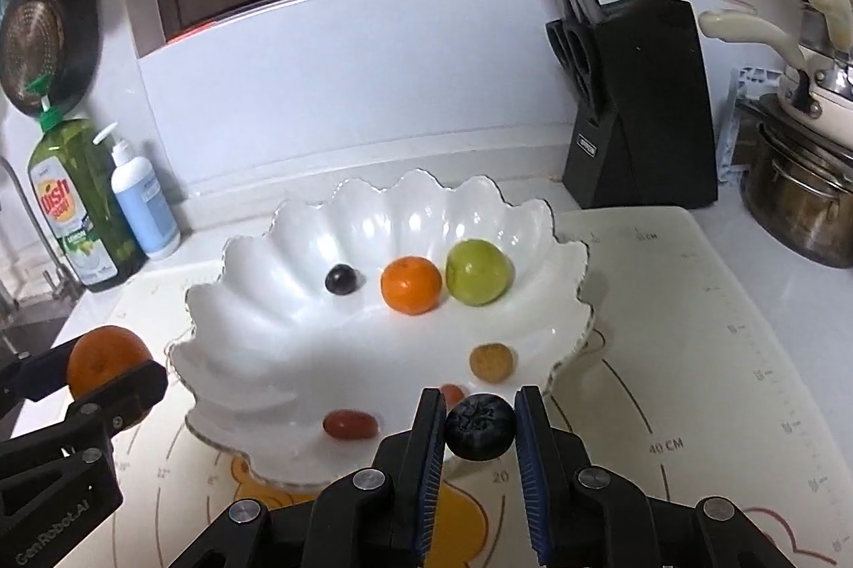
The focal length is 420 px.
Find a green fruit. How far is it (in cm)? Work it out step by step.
Pixel: (478, 272)
Edges: (450, 250), (501, 296)
Span in pixels = √((501 − 450)² + (296 − 250)²) = 69 px
Actual span ≈ 5.0 cm
Distance from the camera = focal length × actual span / span in pixels = 420 × 5.0 / 69 = 30.4 cm
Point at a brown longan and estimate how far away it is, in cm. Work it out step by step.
Pixel: (491, 361)
Edges: (468, 363), (516, 363)
Span in pixels = 516 − 468 = 48 px
Actual span ≈ 3.0 cm
Distance from the camera = focal length × actual span / span in pixels = 420 × 3.0 / 48 = 26.2 cm
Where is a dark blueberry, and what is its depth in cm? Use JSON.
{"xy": [480, 428], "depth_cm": 11.2}
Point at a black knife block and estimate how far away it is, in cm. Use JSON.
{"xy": [642, 110], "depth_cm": 33.8}
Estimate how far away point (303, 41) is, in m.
0.356
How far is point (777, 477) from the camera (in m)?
0.197
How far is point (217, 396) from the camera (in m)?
0.219
